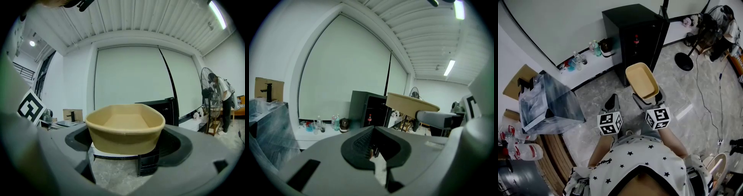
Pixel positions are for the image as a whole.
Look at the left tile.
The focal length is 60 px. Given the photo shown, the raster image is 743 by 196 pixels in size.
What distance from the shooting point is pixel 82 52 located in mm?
1102

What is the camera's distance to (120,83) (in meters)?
1.146

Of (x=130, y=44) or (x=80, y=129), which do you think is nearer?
(x=80, y=129)

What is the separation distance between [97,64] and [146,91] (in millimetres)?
1302

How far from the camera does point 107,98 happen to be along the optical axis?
111.9 cm

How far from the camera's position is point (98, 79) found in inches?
46.91

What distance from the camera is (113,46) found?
130.0 centimetres

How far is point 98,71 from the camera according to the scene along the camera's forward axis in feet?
4.007

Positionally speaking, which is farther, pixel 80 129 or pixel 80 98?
pixel 80 98

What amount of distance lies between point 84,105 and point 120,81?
826 mm

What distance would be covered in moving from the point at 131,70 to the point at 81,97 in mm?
1119

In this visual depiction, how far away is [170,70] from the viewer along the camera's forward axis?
1.121 m

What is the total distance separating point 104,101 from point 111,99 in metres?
0.138

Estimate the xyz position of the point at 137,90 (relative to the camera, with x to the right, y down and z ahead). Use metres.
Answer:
(0.275, -0.123, 1.104)

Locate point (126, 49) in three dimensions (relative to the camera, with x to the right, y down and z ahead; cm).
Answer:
(8.9, -126.2, 127.6)

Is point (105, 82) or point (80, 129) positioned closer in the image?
point (80, 129)

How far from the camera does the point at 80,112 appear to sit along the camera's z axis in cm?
87.2
